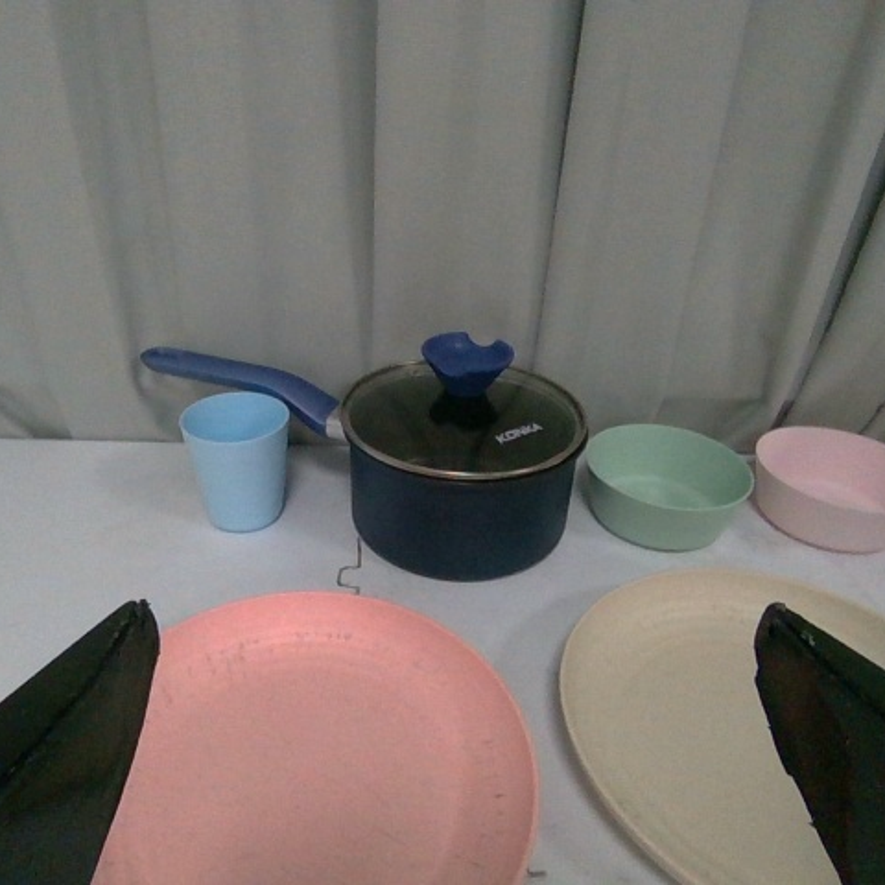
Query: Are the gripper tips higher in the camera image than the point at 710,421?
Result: no
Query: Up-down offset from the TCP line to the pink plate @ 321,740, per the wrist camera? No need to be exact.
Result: down: 251 millimeters
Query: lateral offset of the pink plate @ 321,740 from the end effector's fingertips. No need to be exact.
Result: left: 36 millimeters
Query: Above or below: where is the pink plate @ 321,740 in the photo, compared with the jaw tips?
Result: below
